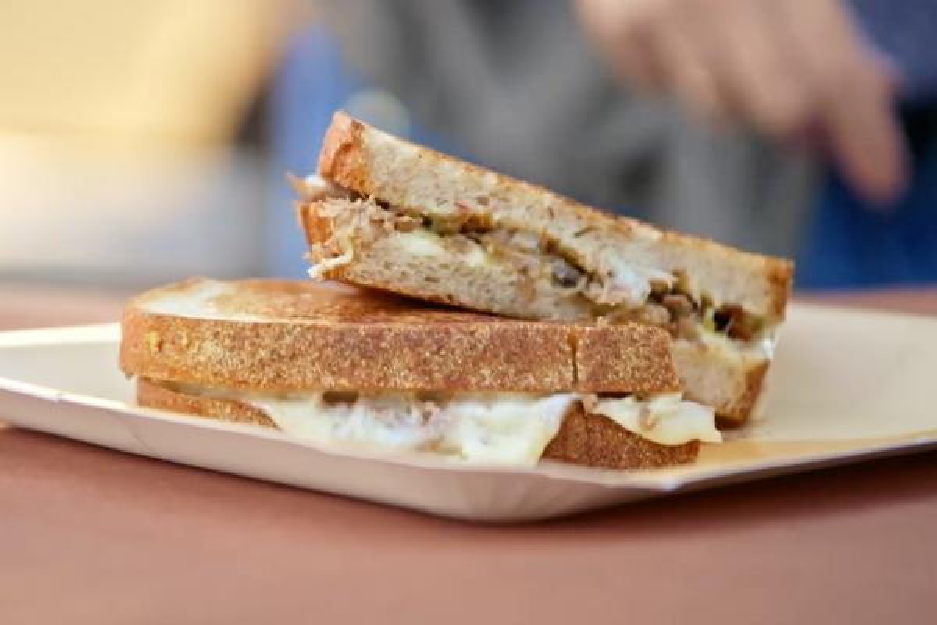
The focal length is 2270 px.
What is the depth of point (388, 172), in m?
0.524
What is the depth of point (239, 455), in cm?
41.8
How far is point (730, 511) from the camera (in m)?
0.411
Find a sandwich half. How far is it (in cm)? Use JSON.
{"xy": [411, 374], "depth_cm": 45.2}
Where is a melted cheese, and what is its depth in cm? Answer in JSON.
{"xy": [480, 421], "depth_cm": 44.5}
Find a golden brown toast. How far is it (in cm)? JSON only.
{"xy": [374, 344], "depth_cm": 45.5}
